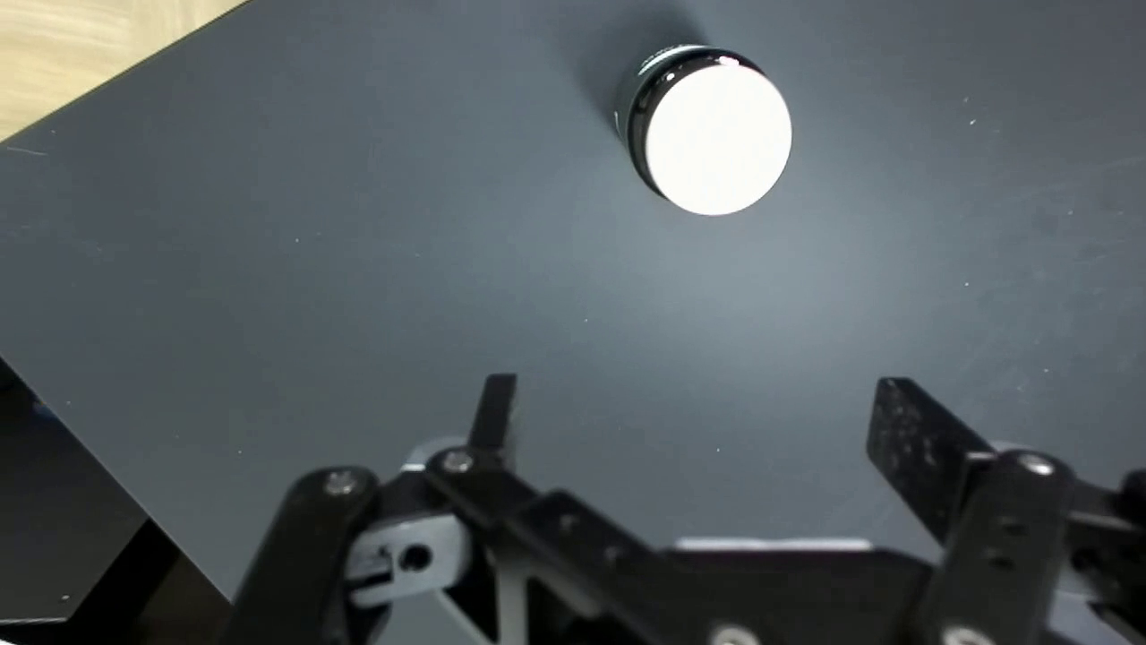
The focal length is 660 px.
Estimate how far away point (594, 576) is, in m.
0.08
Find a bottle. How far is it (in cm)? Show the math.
Position in the image: (716, 138)
Edges: (646, 184), (761, 70)
Size in pixels = sqrt((761 - 646)**2 + (184 - 70)**2) = 162 px
Real size ~ 5.8 cm
Depth = focal length * real size / size in pixels = 660 * 5.8 / 162 = 23.6 cm
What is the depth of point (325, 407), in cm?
42.8
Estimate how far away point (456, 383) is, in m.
0.42
